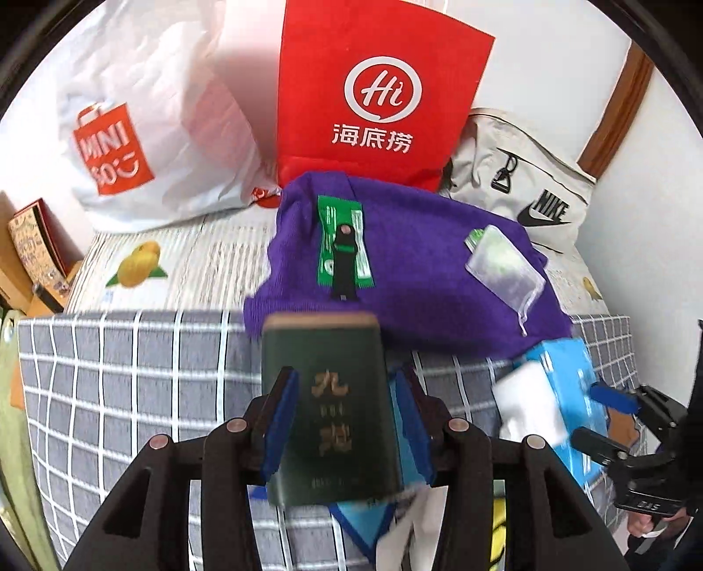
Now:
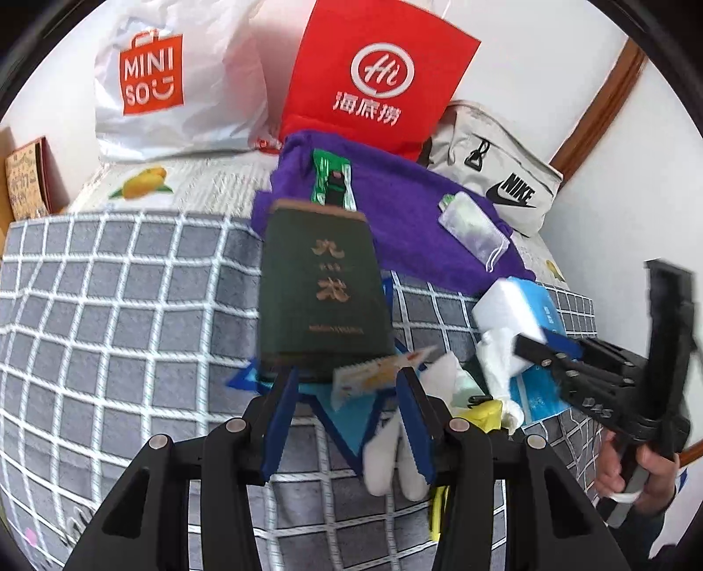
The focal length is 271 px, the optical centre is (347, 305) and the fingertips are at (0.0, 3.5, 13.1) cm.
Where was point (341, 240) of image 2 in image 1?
[345, 363]
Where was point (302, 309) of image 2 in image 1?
[307, 461]
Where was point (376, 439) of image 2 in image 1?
[389, 536]
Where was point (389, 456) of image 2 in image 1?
[400, 550]
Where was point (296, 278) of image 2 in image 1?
[298, 425]
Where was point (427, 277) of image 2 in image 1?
[452, 347]
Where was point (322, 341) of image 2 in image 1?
[328, 495]
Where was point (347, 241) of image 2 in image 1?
[352, 360]
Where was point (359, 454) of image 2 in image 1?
[373, 546]
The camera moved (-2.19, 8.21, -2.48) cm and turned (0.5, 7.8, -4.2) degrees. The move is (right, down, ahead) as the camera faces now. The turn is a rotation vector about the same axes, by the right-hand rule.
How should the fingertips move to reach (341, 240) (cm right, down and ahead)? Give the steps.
Match in image 1: (345, 363)
Lens distortion: small
Without the rotation = (345, 363) rotated by (-0.5, -7.8, 4.2) degrees = (303, 364)
Parallax in y = 364 − 240 = 124 px
Pixels from centre = 364 − 305 = 59 px
Depth = (focal length × move down − pixels from centre × move ahead) ÷ parallax = (271 × 8.21 − 59 × (-2.48)) ÷ 124 = (2224.91 − (-146.32)) ÷ 124 = 2371.23 ÷ 124 = 19.1 cm
Right of the camera = (x − centre x) × depth ÷ focal length = (341 − 347) × 19.1 ÷ 271 = -0.4 cm
Down from the camera = (y − centre y) × depth ÷ focal length = (240 − 305) × 19.1 ÷ 271 = -4.6 cm
From the fingertips = (right, down, depth) − fingertips = (-0.4, -4.6, 19.1) − (0.0, 3.5, 13.1) = (-0.4, -8.1, 6.0) cm
Between the fingers? no
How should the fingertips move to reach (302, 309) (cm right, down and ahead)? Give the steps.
Match in image 1: (307, 461)
Lens distortion: too large to triangulate
Estimated depth ≈ 14.6 cm
Right of the camera = (x − centre x) × depth ÷ focal length = (302 − 347) × 14.6 ÷ 271 = -2.4 cm
Down from the camera = (y − centre y) × depth ÷ focal length = (309 − 305) × 14.6 ÷ 271 = 0.2 cm
From the fingertips = (right, down, depth) − fingertips = (-2.4, 0.2, 14.6) − (0.0, 3.5, 13.1) = (-2.4, -3.3, 1.5) cm
Between the fingers? no
